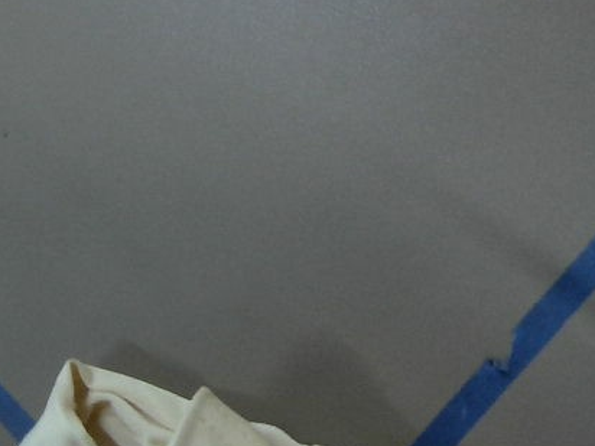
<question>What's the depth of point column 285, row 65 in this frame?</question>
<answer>22.8 centimeters.</answer>
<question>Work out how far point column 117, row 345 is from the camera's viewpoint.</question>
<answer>23.5 centimeters.</answer>
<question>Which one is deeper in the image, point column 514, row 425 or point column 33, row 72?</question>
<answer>Point column 33, row 72.</answer>
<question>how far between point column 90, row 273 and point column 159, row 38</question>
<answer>8.9 centimeters.</answer>
